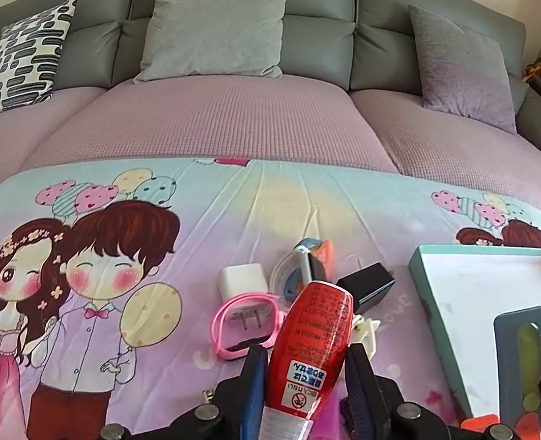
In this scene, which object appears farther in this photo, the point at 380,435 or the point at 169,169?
the point at 169,169

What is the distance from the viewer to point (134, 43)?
0.859 metres

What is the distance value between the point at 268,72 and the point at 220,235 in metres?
0.629

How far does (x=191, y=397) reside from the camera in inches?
8.20

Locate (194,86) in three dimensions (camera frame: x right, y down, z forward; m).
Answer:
(-0.190, -0.333, 0.709)

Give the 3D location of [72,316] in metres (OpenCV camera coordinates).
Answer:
(-0.197, 0.084, 0.252)

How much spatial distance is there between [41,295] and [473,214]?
58.6cm

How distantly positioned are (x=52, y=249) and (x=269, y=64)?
71.9 cm

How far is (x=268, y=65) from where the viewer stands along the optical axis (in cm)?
79.9

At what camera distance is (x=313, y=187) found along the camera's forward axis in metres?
0.421

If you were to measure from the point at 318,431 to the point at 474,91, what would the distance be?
102.3cm

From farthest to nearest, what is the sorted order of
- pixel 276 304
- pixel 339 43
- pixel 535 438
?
pixel 339 43 > pixel 276 304 > pixel 535 438

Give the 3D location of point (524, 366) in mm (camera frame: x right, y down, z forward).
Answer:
(124, 66, 102)

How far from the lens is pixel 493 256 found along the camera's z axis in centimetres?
32.5

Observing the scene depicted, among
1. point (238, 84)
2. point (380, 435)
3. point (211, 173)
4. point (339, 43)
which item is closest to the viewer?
point (380, 435)

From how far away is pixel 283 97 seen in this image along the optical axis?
691 mm

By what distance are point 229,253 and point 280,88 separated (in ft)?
1.836

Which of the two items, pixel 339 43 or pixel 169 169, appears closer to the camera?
pixel 169 169

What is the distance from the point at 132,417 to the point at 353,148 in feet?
1.726

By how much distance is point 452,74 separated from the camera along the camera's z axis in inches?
30.17

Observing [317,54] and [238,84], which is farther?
[317,54]

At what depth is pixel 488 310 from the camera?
27.8 centimetres

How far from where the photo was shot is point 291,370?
0.333ft
